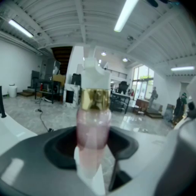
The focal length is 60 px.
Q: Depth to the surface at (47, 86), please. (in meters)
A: Somewhere near 1.9 m.
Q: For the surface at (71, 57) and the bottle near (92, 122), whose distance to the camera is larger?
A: The surface at (71, 57), by depth.
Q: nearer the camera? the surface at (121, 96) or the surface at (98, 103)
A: the surface at (98, 103)
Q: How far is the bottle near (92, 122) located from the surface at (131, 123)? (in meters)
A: approx 2.0 m
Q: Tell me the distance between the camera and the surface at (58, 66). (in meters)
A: Depth: 2.4 m.
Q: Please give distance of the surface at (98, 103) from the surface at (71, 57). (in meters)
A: Straight line: 3.0 m.
